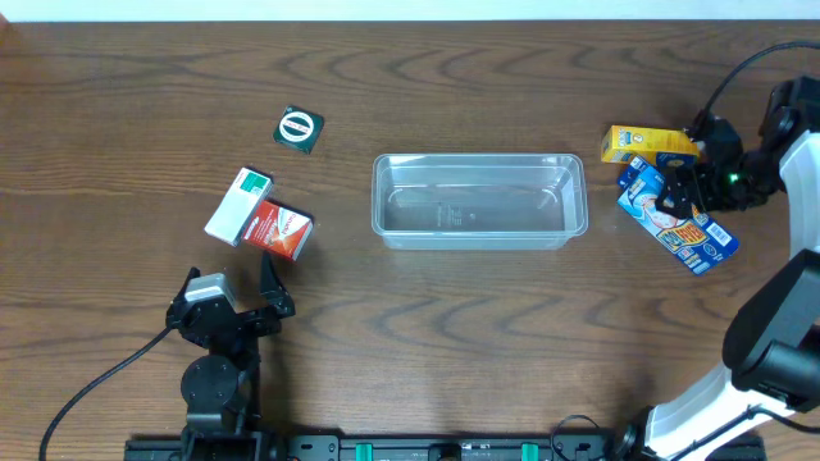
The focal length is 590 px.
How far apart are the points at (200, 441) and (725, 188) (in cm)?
69.3
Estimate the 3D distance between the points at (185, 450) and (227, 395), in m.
0.113
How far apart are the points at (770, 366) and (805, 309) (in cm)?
5.8
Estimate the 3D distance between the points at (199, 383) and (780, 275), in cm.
54.0
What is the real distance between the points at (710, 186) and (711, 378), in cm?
27.8
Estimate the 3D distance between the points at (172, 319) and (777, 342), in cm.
62.4
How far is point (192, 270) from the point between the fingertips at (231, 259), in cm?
4.9
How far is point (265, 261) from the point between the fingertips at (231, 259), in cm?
5.6
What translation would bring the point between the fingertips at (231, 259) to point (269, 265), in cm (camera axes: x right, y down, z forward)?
5.7, 0.7, -2.8
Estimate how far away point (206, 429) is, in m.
0.603
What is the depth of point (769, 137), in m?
0.618
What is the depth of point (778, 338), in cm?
47.1
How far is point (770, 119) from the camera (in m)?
0.628
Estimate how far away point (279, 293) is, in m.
0.700
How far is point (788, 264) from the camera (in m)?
0.473
